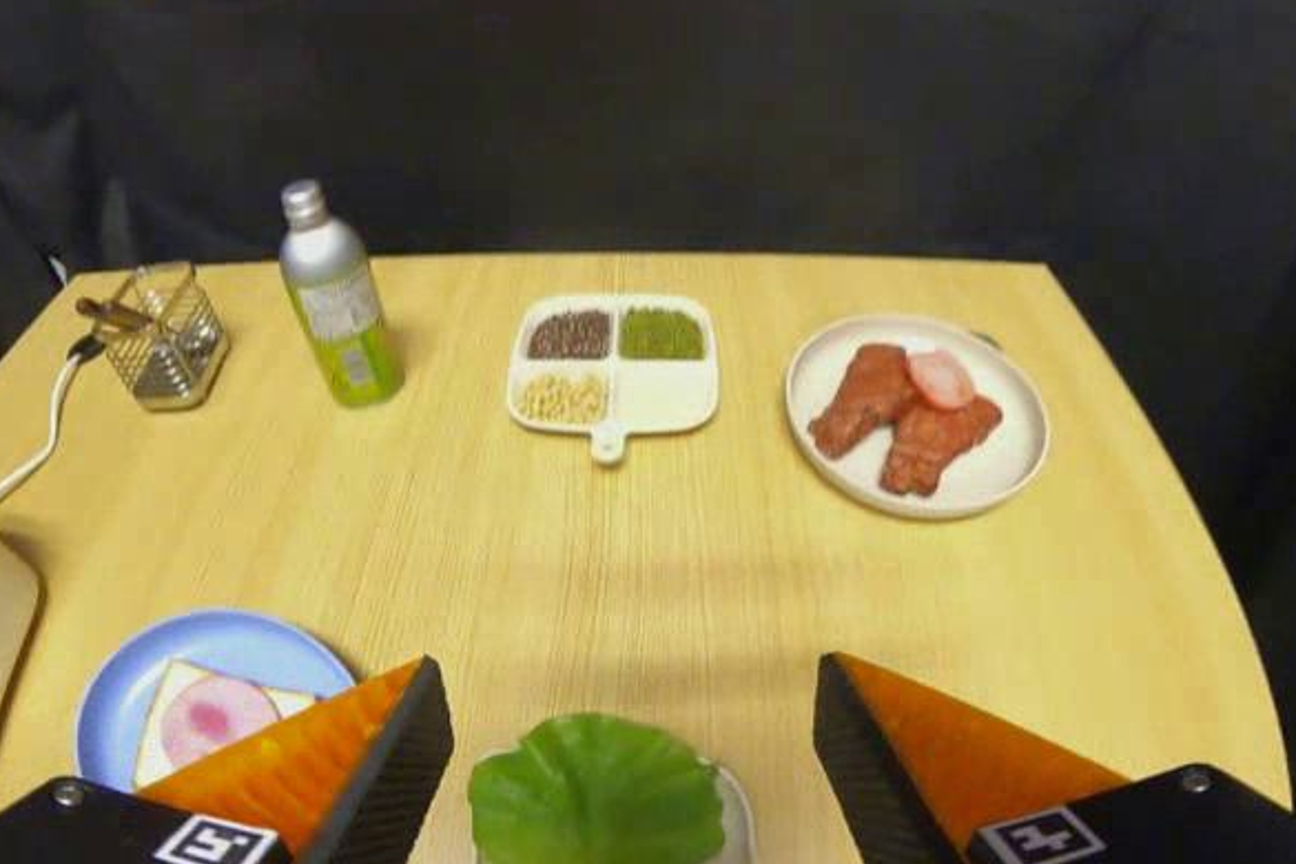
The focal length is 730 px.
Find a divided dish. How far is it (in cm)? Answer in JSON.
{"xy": [616, 364], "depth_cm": 56.6}
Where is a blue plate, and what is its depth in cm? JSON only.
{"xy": [240, 650], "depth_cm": 35.6}
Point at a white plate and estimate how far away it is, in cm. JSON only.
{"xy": [918, 417], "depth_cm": 48.3}
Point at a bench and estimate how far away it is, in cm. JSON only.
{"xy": [572, 550], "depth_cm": 43.9}
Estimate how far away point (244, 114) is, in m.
0.674
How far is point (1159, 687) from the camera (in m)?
0.311
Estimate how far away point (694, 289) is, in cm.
65.7
